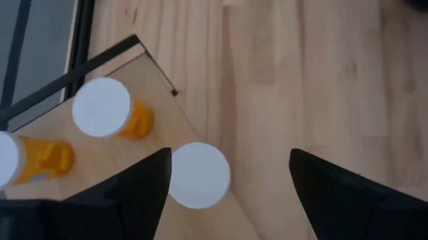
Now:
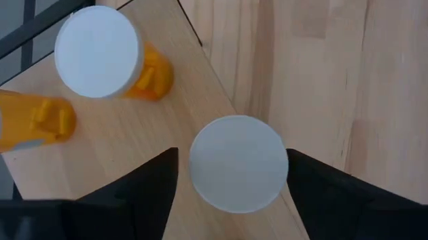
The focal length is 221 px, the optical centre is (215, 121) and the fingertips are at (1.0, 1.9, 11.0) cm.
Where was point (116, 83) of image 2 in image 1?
[114, 126]
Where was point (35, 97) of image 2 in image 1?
[42, 141]
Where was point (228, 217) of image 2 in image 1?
[199, 226]
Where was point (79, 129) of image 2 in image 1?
[76, 165]
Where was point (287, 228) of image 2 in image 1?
[247, 232]
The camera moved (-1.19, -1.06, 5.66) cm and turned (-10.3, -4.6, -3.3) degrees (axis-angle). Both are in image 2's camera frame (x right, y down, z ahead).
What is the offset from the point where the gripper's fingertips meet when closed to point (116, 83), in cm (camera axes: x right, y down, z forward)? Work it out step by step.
In image 1: (114, 126)
Lens distortion: small
With the camera's turn undone = (114, 126) rotated by (10.3, 4.6, 3.3) degrees = (135, 81)
Shift in x = 135 - 116 = 19 px
Pixels from centre = 135 - 215 = -80 px
Depth = (focal length × move right - pixels from centre × move ahead) / shift = (221 × (-1.19) - (-80) × 5.66) / 19 = (-262.99 - (-452.8)) / 19 = 189.81 / 19 = 10.0 cm
Right of the camera = (x - centre x) × depth / focal length = (116 - 215) × 10.0 / 221 = -4.5 cm
Down from the camera = (y - centre y) × depth / focal length = (83 - 121) × 10.0 / 221 = -1.7 cm
From the fingertips = (right, down, depth) - fingertips = (-4.5, -1.7, 10.0) - (1.0, 1.9, 11.0) = (-5.5, -3.6, -1.0) cm
Would closing now pinch that exact spot? no
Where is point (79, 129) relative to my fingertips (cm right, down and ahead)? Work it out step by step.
In image 1: (76, 165)
Lens distortion: small
With the camera's turn undone = (76, 165) rotated by (10.3, 4.6, 3.3) degrees = (101, 117)
Shift in x = 101 - 79 = 22 px
Pixels from centre = 101 - 215 = -114 px
Depth = (focal length × move right - pixels from centre × move ahead) / shift = (221 × (-1.19) - (-114) × 5.66) / 22 = (-262.99 - (-645.24)) / 22 = 382.25 / 22 = 17.4 cm
Right of the camera = (x - centre x) × depth / focal length = (79 - 215) × 17.4 / 221 = -10.7 cm
Down from the camera = (y - centre y) × depth / focal length = (129 - 121) × 17.4 / 221 = 0.6 cm
From the fingertips = (right, down, depth) - fingertips = (-10.7, 0.6, 17.4) - (1.0, 1.9, 11.0) = (-11.7, -1.3, 6.4) cm
Would closing now pinch that exact spot? no
